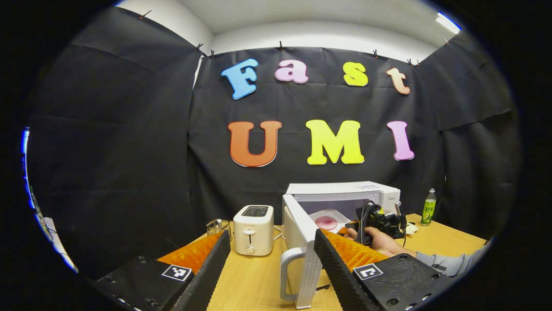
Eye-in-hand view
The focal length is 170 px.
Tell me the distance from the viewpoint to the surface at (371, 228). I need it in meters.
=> 0.290 m or so.
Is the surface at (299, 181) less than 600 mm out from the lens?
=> No
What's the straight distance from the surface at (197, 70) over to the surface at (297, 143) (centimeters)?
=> Around 94.8 cm.
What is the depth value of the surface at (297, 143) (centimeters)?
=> The camera is 92.5 cm from the surface at (297, 143).
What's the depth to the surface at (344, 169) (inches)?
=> The depth is 34.8 in.
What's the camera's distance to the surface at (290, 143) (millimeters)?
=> Somewhere near 926 mm.
